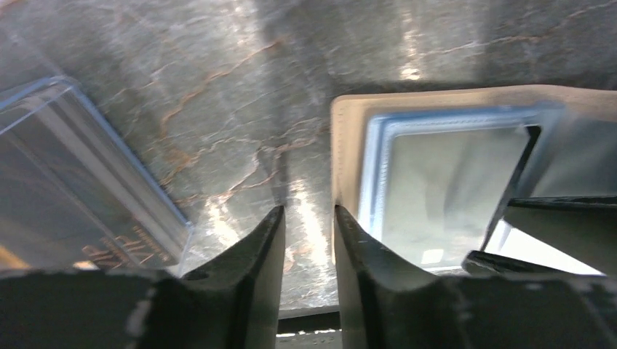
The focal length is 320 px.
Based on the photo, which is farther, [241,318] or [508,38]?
[508,38]

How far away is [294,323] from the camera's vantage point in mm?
238

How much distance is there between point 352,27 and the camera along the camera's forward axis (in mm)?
101

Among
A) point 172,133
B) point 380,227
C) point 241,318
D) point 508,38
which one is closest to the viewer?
point 241,318

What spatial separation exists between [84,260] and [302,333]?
15.9 cm

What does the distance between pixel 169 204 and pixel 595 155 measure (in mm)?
180

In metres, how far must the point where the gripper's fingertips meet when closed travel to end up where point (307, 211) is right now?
0.006

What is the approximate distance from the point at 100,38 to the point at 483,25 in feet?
0.411

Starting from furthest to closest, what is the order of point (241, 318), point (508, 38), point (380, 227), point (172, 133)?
point (380, 227) > point (172, 133) > point (508, 38) > point (241, 318)

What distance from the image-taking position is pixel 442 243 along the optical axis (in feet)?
0.508

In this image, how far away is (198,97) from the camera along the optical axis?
117mm

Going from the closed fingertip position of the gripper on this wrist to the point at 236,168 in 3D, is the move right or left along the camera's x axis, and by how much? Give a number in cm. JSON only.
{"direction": "left", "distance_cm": 3.2}

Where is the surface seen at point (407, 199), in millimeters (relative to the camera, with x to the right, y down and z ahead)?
(41, 10, 138)

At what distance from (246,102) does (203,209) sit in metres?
0.065

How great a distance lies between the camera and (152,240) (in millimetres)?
139

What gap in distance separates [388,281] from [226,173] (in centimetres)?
9.4

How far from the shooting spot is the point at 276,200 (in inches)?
5.93

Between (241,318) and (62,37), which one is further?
(62,37)

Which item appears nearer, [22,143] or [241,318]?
[241,318]

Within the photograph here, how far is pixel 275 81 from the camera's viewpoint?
11.3cm

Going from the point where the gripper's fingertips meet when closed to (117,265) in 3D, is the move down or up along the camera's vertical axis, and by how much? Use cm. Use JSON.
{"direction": "down", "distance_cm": 2.4}

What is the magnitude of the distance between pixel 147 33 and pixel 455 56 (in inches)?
4.05

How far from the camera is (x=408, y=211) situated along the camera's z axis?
0.142 metres

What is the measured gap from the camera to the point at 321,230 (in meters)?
0.164

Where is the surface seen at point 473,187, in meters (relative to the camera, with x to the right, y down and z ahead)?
(0.067, 0.005, 0.132)

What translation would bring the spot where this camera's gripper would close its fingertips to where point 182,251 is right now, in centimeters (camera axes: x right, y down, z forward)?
(-6.1, 1.9, 0.3)

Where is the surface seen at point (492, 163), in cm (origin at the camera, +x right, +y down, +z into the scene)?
(7.1, -0.5, 12.5)
